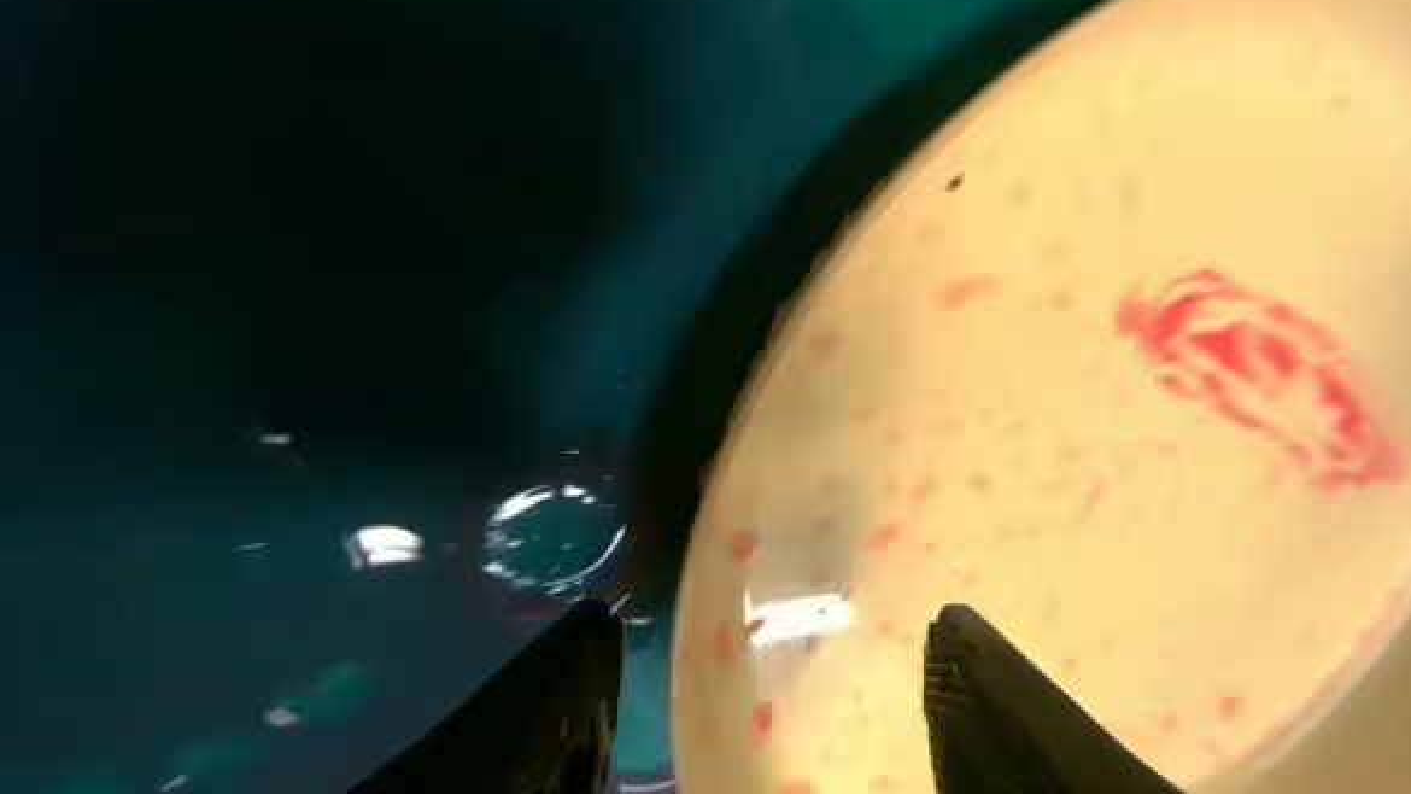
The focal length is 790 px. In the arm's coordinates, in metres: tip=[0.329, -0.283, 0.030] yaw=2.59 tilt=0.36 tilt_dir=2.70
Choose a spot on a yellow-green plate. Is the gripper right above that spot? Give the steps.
Yellow-green plate: at (1134, 409)
Going straight down, the gripper lands at: (719, 538)
Error right in the picture ≈ 0.076 m
Error up in the picture ≈ 0.008 m
Picture right, in the arm's axes = (cos(yaw), sin(yaw)) = (cos(2.59), sin(2.59)) = (-0.852, 0.524)
Picture up, in the arm's axes = (-sin(yaw), cos(yaw)) = (-0.524, -0.852)
Move = error right × picture right + error up × picture up = 0.076 × (-0.852, 0.524) + 0.008 × (-0.524, -0.852) = (-0.069, 0.033) m
New position = tip + move = (0.329, -0.283) + (-0.069, 0.033) = (0.260, -0.250) m
Length of the move = √((-0.069)² + 0.033²) = 0.076 m
Lined up (within 0.02 m)? 0.076 ≥ 0.02, so no
